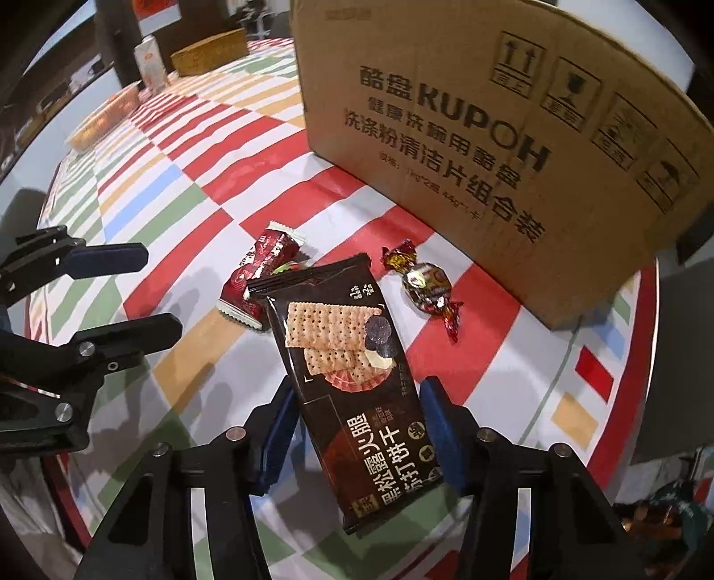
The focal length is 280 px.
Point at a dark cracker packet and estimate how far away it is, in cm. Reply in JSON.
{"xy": [360, 409], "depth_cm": 10.7}
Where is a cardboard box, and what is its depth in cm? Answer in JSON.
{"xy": [504, 122], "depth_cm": 7.8}
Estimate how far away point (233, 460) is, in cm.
6.4
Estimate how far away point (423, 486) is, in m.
0.101
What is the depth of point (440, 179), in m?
0.131
